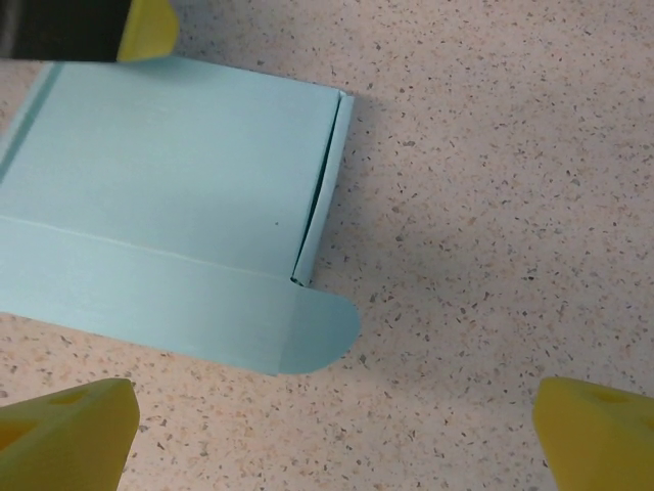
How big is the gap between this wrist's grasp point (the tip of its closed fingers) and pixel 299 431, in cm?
11.2

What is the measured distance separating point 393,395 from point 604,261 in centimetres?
14.1

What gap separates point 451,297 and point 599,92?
174mm

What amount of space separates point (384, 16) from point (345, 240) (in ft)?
0.54

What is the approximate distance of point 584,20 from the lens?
0.28 metres

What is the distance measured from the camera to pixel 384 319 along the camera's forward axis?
209 millimetres

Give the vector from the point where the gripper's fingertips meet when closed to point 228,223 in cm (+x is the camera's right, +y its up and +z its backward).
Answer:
(-4.6, 4.6, -8.4)

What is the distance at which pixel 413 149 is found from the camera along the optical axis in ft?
0.79

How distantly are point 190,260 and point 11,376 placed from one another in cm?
11.4

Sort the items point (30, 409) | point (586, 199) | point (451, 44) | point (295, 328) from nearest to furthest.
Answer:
point (30, 409)
point (295, 328)
point (586, 199)
point (451, 44)

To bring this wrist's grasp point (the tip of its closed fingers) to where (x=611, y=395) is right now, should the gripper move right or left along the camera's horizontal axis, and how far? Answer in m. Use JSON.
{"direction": "right", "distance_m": 0.055}

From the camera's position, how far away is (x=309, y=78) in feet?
0.83

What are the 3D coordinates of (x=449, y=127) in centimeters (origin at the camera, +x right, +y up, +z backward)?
(7.4, 7.5, -24.5)

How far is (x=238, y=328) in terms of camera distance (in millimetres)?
165

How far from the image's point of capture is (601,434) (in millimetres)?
72

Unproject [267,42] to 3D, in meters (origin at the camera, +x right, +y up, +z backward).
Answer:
(-0.040, 0.136, -0.261)

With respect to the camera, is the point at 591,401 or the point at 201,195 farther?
the point at 201,195

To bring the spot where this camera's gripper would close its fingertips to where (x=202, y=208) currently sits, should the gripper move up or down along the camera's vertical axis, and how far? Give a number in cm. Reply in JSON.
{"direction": "up", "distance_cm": 5.3}

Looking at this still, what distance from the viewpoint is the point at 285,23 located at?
26.6 centimetres

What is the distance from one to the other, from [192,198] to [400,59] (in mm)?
168

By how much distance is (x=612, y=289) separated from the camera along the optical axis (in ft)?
0.71

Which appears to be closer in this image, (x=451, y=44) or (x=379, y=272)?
(x=379, y=272)

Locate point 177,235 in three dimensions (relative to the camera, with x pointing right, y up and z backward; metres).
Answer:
(-0.066, 0.006, -0.174)

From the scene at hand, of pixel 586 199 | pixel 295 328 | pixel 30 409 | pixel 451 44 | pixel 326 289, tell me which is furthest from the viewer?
pixel 451 44

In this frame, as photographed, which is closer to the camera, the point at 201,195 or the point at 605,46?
the point at 201,195

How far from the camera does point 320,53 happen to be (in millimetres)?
259

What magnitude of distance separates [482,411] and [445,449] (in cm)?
2.6
